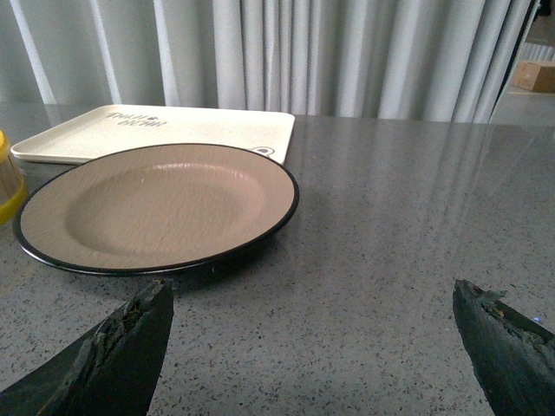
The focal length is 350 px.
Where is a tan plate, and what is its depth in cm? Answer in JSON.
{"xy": [143, 204], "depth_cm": 33.1}
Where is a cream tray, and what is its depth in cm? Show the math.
Pixel: (225, 130)
Edge pixels: (38, 133), (290, 133)
Size in pixels = 290 − 38 = 252 px
Physical size ≈ 40.0 cm
Distance from the camera = focal length × physical size / size in pixels = 350 × 40.0 / 252 = 55.6 cm
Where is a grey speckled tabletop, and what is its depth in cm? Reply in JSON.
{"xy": [390, 225], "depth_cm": 34.6}
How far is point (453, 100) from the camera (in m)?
0.673
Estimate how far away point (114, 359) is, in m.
0.070
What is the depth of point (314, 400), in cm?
18.8
